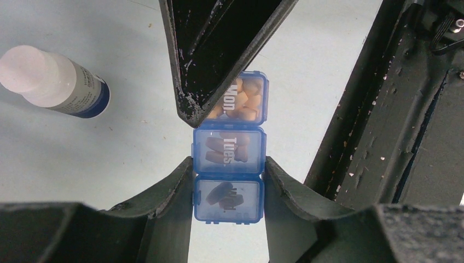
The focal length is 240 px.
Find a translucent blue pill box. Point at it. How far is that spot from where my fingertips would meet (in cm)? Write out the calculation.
Where the fingertips would meet: at (231, 162), depth ≈ 14.9 cm
Translucent blue pill box: at (227, 148), depth ≈ 12.6 cm
Forward = object depth - fingertip depth = 12.6 - 14.9 = -2.3 cm
Right of the fingertips ≈ -0.1 cm
Down from the fingertips ≈ -1.0 cm
Straight-line distance = √(forward² + right² + down²) = √((-2.3)² + (-0.1)² + (-1.0)²) = 2.5 cm
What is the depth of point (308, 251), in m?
0.061
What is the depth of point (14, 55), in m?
0.184
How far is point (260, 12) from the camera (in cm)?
9.4
